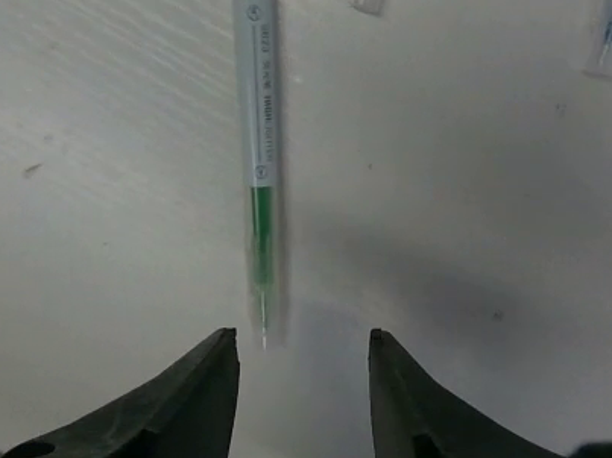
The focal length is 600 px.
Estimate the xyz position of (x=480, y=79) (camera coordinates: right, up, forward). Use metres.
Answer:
(0.045, 0.039, 0.155)

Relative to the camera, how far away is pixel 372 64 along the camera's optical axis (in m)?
0.157

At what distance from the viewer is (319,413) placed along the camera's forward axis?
194mm

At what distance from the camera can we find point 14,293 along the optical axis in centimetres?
19.0

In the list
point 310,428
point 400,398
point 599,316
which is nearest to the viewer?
point 400,398

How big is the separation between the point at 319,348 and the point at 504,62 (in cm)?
9.8

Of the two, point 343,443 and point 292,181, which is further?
point 343,443

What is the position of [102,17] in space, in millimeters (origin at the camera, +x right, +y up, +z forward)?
(-53, 55, 160)

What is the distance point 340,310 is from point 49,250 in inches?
3.58

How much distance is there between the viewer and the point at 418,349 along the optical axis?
0.600ft

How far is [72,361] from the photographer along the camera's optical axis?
7.73 inches

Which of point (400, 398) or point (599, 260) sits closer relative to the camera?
point (400, 398)

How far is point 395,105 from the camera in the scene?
160mm

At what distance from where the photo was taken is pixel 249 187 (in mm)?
171

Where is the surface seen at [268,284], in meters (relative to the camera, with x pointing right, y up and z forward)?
(-0.011, -0.017, 0.180)

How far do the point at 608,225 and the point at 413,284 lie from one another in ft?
0.186

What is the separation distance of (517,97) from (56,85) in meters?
0.124

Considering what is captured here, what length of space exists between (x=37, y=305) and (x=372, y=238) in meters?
0.109

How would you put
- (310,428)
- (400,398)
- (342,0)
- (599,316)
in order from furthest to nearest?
1. (310,428)
2. (599,316)
3. (342,0)
4. (400,398)

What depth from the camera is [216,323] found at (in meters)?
0.186

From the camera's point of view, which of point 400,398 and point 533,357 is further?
point 533,357

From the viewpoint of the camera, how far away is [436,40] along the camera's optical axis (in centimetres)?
15.4
